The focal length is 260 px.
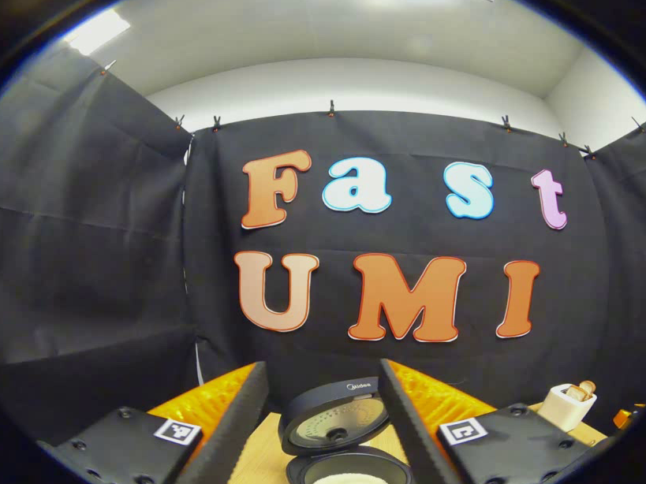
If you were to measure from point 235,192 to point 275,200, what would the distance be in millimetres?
176

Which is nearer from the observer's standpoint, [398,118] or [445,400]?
[445,400]

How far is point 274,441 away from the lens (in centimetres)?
55.2

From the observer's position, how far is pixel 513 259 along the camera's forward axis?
674 mm

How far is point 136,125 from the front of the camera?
2.044ft

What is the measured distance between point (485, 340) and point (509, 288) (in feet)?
0.708

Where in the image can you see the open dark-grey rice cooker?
[350,474]

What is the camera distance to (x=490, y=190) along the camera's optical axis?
0.731m

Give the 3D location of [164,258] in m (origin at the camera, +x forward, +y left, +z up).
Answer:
(0.796, 0.584, -0.059)

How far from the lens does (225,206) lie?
0.916m

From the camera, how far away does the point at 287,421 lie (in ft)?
0.912

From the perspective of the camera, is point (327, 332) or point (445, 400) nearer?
point (445, 400)

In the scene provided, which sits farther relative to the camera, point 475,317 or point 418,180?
point 418,180

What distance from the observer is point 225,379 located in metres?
0.106

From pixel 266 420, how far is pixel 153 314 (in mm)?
594

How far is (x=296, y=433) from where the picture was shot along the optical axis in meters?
0.302

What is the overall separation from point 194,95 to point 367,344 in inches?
62.24

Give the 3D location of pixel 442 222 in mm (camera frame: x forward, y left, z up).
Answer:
(749, -387, 75)
